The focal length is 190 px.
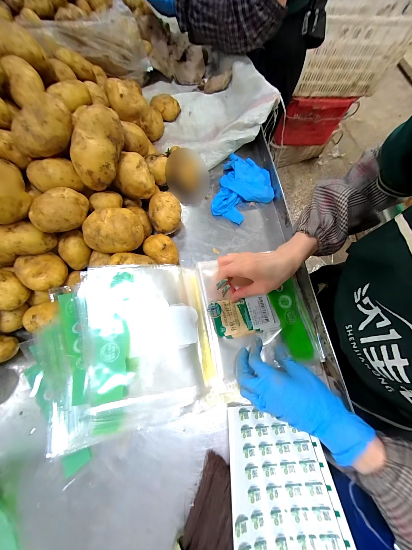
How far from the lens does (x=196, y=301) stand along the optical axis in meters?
0.352

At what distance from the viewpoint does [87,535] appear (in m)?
0.272

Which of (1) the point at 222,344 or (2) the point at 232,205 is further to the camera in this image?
(2) the point at 232,205

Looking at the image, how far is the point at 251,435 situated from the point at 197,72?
933mm

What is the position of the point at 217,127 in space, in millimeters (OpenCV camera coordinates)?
(30, -374, 489)

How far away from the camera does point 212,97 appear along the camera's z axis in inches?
21.65

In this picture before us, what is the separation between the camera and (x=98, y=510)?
0.280 m

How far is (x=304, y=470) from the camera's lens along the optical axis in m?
0.265

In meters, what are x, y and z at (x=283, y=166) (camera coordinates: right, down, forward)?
(0.660, -0.917, 1.634)

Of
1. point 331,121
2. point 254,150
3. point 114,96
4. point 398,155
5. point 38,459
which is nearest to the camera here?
point 398,155

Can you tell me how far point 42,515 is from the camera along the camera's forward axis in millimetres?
272

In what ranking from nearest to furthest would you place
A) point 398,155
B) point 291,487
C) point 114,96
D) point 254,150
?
point 398,155, point 291,487, point 114,96, point 254,150

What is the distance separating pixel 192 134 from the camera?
518mm

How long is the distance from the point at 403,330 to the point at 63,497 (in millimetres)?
493

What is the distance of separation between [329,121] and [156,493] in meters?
1.873

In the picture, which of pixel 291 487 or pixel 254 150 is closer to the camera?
pixel 291 487

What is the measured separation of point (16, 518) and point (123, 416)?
191mm

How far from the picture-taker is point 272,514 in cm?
24.2

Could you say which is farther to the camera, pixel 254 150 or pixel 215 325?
pixel 254 150

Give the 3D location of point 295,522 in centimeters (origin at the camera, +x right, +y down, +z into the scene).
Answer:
(11.1, 30.6, 23.8)

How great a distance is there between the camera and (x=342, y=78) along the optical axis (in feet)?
3.487

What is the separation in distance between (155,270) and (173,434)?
0.850 feet

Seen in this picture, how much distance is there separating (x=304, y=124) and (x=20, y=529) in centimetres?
191.3
